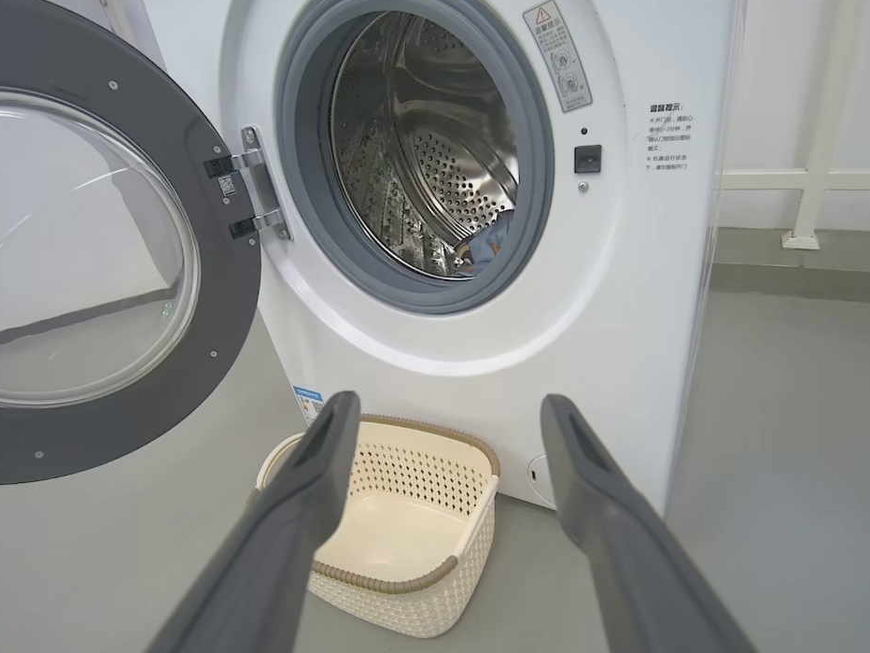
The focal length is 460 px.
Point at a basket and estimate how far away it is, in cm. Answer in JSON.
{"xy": [400, 559], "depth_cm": 57.2}
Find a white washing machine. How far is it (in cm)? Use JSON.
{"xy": [409, 171], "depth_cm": 71.0}
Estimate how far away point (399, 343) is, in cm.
57.7
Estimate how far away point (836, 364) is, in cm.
72.4
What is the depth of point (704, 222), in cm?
32.7
